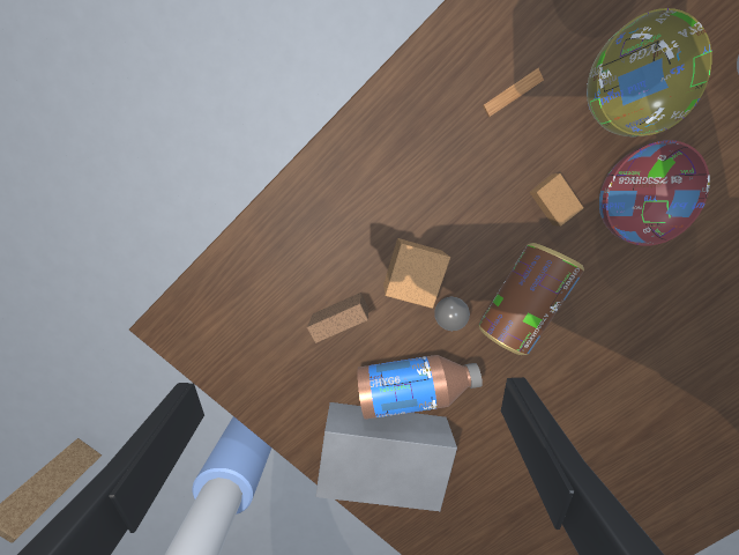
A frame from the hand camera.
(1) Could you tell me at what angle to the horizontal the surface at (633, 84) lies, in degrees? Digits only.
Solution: 0
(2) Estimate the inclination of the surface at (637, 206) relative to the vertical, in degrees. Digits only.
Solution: 90
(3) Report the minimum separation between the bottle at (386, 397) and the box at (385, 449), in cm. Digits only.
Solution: 1.3
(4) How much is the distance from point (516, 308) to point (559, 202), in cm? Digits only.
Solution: 13.3
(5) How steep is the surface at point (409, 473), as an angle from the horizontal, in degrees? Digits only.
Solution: 0
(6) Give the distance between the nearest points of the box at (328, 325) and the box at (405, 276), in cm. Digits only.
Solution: 3.1
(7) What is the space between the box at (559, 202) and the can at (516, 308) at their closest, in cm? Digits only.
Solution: 3.1
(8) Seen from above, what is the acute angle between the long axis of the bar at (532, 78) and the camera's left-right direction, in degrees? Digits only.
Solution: 33
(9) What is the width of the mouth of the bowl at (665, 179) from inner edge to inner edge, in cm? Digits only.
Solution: 10.7
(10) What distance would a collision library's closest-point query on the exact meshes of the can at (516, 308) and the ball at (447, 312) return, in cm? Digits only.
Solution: 1.5
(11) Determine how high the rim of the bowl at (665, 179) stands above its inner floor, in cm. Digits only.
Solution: 3.6
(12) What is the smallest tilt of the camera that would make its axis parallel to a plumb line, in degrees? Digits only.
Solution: 15
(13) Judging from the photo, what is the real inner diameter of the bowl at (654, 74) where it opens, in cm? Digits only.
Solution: 10.7
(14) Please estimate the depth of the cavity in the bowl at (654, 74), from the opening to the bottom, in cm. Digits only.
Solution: 4.3
